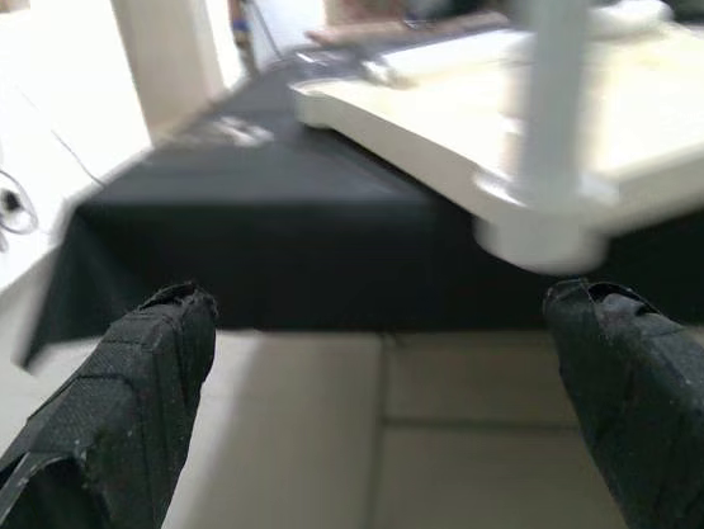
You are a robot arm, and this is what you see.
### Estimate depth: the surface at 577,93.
21.7 cm

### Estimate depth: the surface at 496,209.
26.6 cm

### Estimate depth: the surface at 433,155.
36.0 cm

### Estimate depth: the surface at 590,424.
8.9 cm

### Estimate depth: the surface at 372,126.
44.0 cm

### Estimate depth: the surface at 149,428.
7.2 cm

